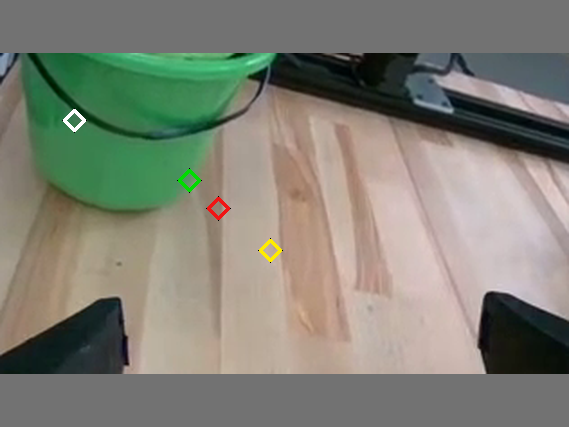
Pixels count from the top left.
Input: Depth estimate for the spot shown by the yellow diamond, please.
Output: 16.6 in.
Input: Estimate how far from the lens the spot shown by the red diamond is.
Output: 17.2 in.
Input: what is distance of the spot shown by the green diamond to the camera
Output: 16.1 in.
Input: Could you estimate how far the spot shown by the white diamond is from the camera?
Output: 13.0 in.
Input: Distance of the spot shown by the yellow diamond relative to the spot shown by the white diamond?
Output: 6.4 in.
